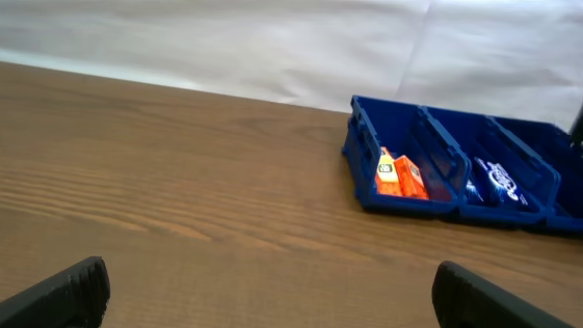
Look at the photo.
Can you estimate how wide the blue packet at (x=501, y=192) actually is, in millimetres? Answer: Close to 42 mm.
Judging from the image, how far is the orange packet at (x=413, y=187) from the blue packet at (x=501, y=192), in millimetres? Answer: roughly 94 mm
